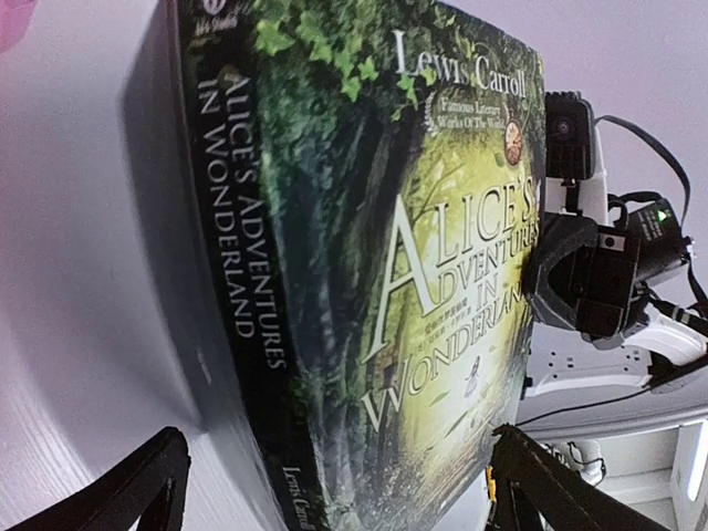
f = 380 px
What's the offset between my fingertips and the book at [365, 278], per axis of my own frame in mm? right 4 mm, then up 48 mm, then forward 10 mm
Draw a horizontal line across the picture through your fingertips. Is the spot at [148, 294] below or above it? above
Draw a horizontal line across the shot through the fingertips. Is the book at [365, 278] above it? yes
